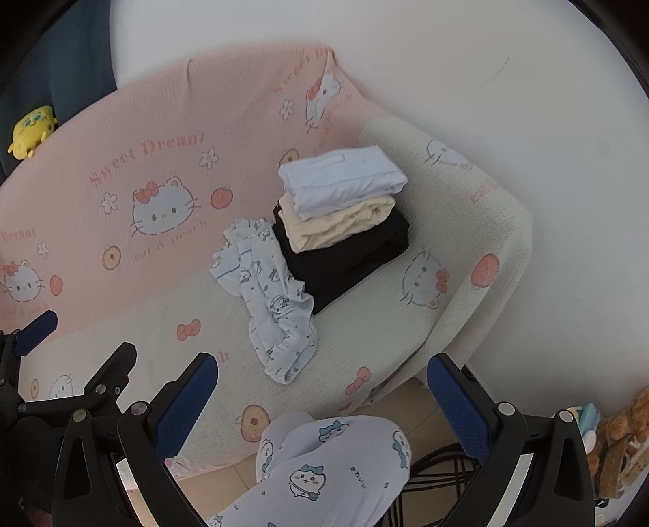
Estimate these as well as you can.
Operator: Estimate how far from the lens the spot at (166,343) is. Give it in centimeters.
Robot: about 40.4 cm
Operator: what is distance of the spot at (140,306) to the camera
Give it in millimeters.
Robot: about 442 mm
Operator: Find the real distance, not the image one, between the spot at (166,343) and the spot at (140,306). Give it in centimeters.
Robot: about 12.6 cm
